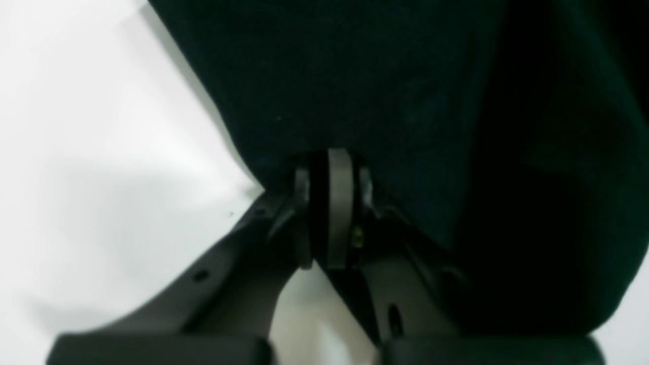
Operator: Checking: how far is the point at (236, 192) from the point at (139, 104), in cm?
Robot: Around 5.7 centimeters
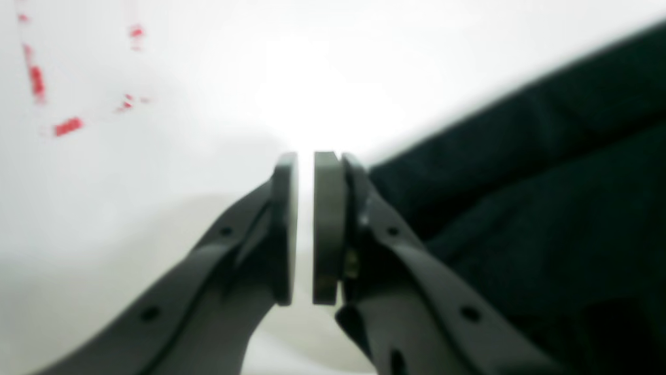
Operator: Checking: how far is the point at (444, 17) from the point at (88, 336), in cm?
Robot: Around 24.1 centimeters
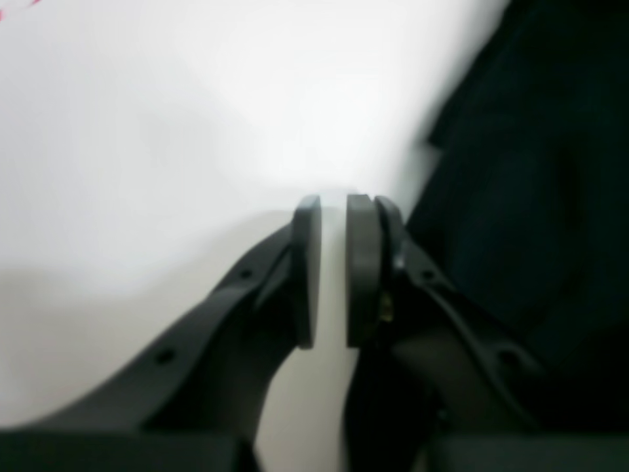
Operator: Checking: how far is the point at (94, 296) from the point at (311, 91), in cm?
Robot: Around 12.1 centimeters
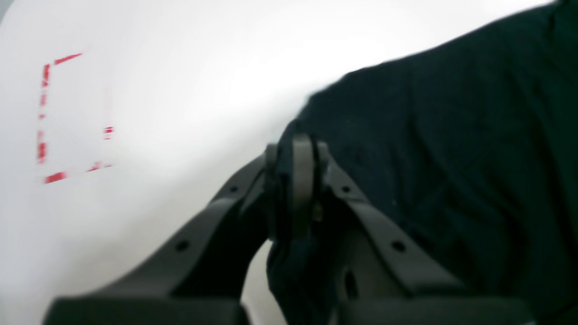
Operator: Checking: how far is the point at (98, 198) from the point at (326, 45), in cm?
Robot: Around 26.2 centimeters
